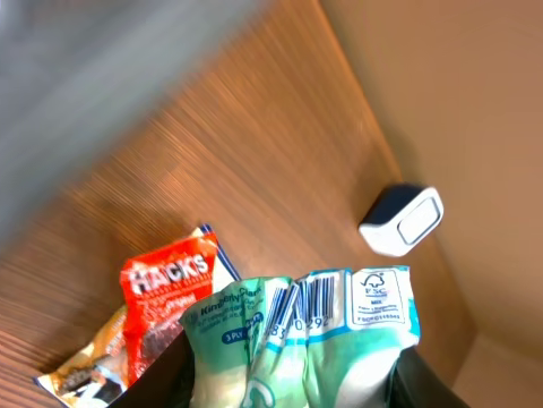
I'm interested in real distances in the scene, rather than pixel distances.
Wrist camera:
Between point (520, 367) and point (334, 119), the distance is 96 centimeters.
From the viewpoint of this photo, point (334, 119) is 53 centimeters away.
The distance between the lens and point (517, 328) is 92 centimeters.
